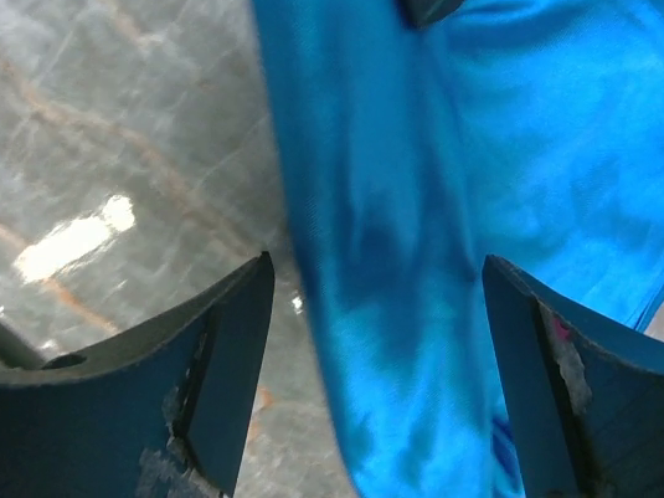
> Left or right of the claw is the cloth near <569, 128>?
right
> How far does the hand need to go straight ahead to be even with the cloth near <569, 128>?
4.9 cm
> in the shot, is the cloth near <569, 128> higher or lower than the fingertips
higher
